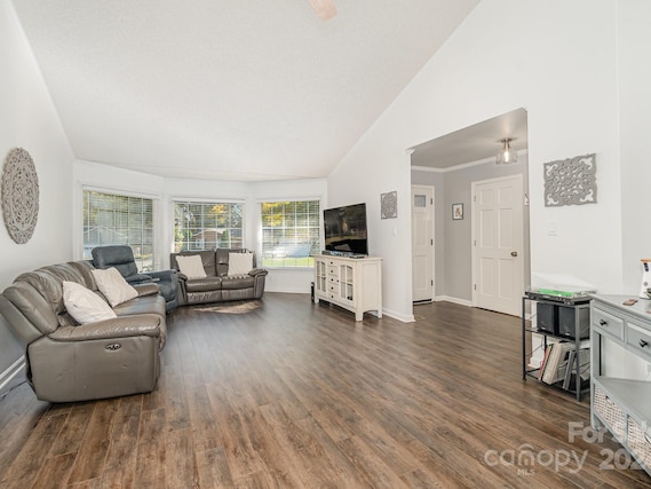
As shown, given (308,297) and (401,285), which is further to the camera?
(308,297)

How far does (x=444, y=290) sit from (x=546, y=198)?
3444 millimetres

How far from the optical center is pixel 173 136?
4.64 metres

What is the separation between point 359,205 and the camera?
15.9ft

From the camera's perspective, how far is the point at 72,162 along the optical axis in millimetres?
4841

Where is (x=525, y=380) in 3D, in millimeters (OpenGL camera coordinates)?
(1547, -1054, -2588)

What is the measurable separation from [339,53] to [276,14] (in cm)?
82

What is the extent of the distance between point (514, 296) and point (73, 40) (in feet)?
19.2

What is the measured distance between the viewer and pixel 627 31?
2.18 metres

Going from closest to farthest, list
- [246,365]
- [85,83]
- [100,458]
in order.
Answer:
[100,458] → [246,365] → [85,83]

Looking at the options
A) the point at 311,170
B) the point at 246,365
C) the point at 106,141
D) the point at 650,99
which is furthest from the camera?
the point at 311,170

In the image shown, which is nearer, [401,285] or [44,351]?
[44,351]

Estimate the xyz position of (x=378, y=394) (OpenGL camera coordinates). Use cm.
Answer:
(38, -107, -238)

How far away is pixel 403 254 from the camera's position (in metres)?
4.41

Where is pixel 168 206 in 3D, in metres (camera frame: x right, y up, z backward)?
(-3.07, 0.74, -6.43)

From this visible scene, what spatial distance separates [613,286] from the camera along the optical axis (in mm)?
2318

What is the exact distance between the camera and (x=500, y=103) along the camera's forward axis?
9.89 feet

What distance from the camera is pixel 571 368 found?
2.40 metres

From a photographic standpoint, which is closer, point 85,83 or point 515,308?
point 85,83

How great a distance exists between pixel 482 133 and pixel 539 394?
2.62m

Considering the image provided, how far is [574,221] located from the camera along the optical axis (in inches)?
99.1

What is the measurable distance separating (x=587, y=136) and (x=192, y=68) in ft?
11.9

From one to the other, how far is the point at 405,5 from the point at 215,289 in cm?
481
